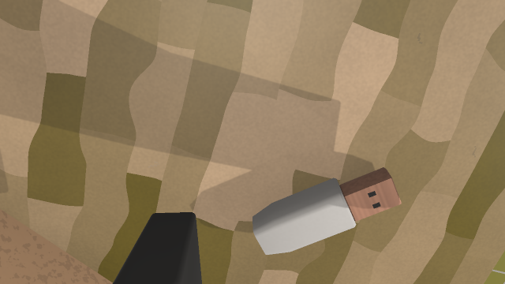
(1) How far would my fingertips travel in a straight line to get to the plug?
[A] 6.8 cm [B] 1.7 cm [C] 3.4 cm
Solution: [B]
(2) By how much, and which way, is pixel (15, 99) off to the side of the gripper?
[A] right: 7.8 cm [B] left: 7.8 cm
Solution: [B]
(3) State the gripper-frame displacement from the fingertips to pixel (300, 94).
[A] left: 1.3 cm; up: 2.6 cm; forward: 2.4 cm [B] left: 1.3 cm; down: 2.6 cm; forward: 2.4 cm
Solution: [A]
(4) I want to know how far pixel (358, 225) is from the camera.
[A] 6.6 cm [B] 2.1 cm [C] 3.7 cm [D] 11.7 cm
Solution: [D]
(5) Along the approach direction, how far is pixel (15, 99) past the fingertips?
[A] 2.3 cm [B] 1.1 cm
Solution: [A]
